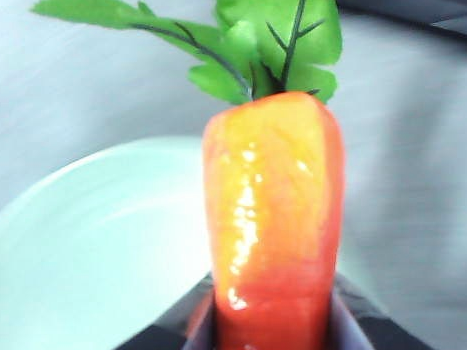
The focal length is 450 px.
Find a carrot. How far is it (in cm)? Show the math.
Position in the image: (272, 150)
Endpoints: (213, 267), (334, 261)
Size in pixels = sqrt((334 - 213)**2 + (267 - 261)**2) = 121 px
True size ~ 3.0 cm
Distance from the camera = focal length * true size / size in pixels = 450 * 3.0 / 121 = 11.2 cm
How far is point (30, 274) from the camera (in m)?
0.249
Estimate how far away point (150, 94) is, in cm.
28.1
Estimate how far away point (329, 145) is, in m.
0.108
